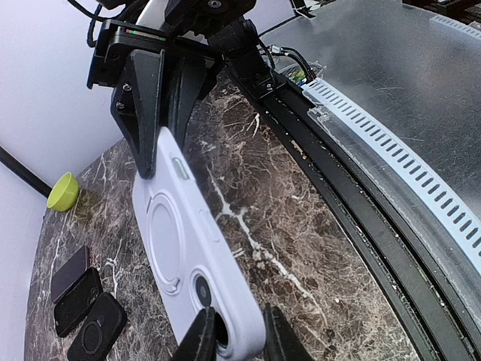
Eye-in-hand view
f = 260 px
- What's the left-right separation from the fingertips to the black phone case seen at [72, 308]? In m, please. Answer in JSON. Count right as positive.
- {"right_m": -0.292}
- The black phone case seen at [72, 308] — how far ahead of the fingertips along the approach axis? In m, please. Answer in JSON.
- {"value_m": 0.171}
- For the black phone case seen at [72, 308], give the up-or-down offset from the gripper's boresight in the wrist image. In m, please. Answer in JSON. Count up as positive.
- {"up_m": -0.266}
